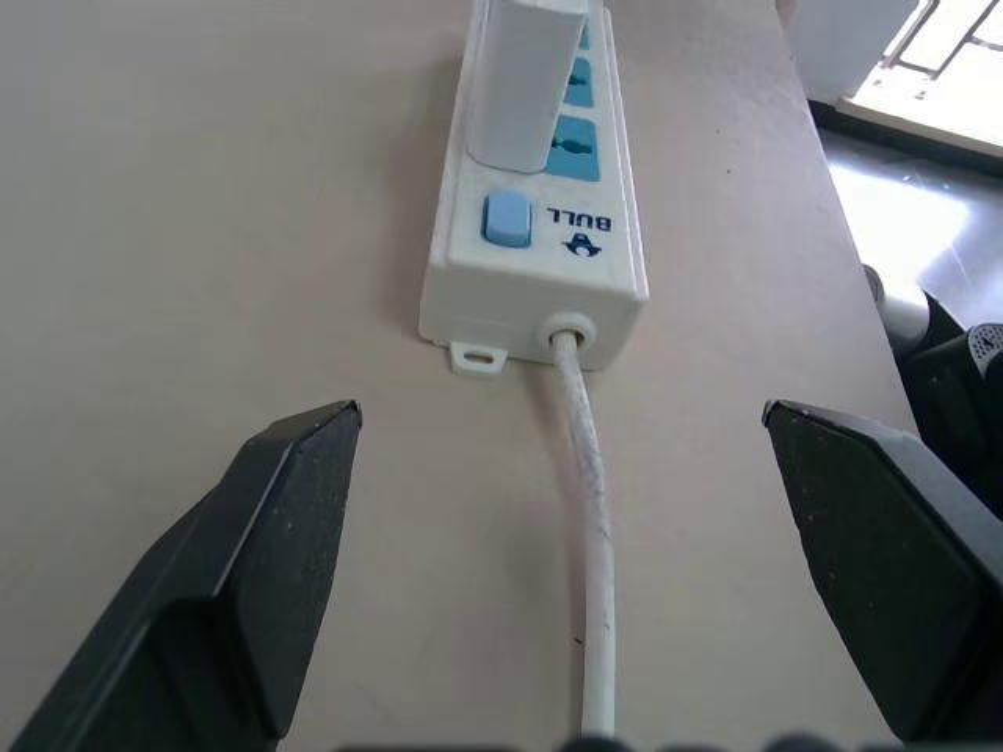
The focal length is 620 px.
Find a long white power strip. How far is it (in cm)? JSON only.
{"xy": [535, 257], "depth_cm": 15.9}
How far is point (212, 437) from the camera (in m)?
0.153
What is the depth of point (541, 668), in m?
0.139
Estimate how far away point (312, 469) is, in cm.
8.1
